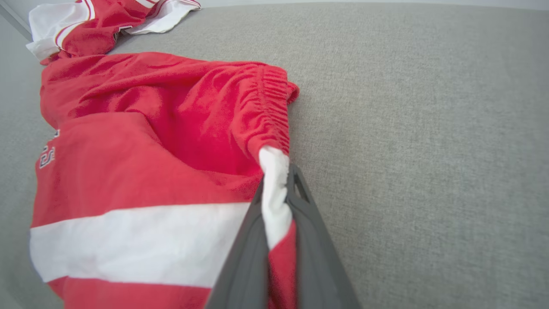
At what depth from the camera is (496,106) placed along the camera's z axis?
15.2 cm

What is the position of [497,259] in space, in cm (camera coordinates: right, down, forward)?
(11.8, 5.5, 10.6)

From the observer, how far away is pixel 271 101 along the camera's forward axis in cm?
12.8

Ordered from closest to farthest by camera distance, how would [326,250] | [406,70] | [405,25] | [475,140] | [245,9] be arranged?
[326,250] < [475,140] < [406,70] < [405,25] < [245,9]

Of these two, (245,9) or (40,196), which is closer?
(40,196)

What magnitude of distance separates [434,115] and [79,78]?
0.311 m

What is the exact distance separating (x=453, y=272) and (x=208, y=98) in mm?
182

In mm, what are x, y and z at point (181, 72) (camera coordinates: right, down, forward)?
(-72, -64, 164)

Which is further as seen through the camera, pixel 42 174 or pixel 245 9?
pixel 245 9

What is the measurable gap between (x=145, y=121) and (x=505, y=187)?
22.8 centimetres

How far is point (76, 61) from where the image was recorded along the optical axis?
20.4cm

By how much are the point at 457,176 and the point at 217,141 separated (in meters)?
0.155

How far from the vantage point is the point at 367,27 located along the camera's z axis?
234 millimetres

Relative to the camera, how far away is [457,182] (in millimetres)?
128

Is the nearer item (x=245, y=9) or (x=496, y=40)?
(x=496, y=40)

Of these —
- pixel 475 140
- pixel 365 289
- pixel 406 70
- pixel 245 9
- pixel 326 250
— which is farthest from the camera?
pixel 245 9

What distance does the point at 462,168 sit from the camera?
13.2 centimetres

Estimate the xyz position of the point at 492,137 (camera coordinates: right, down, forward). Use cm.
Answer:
(14.9, -1.1, 13.9)

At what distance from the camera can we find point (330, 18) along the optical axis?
0.256 meters

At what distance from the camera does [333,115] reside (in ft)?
0.554

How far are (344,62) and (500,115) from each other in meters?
0.126

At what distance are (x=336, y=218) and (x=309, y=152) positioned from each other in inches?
1.91

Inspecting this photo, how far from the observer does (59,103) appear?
0.180m
